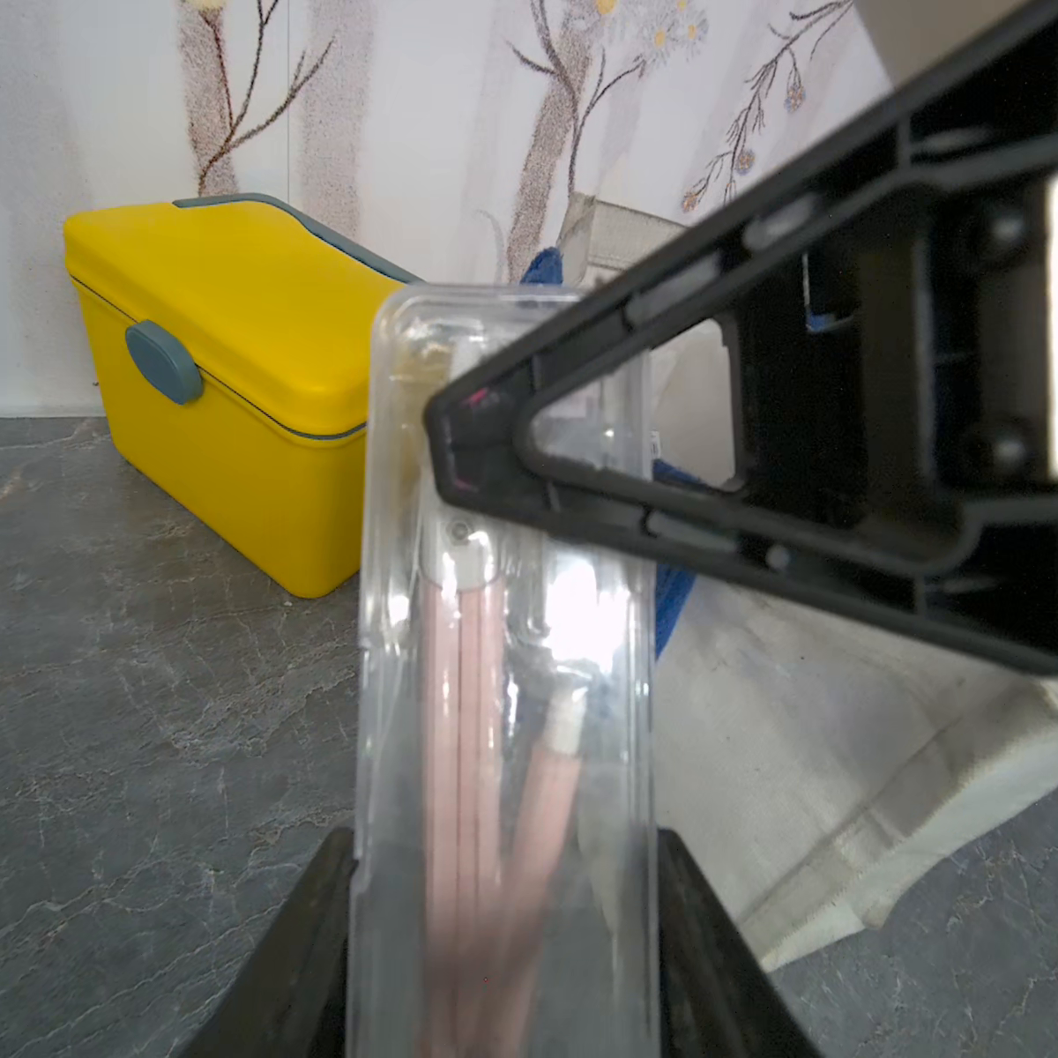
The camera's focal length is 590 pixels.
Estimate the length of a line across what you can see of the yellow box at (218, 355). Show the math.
True size: about 19.7 cm
Endpoints: (189, 509), (250, 196)
Size in pixels = sqrt((250 - 189)^2 + (509 - 196)^2) = 319 px
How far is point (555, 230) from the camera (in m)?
0.548
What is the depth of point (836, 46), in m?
0.538
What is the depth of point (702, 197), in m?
0.587
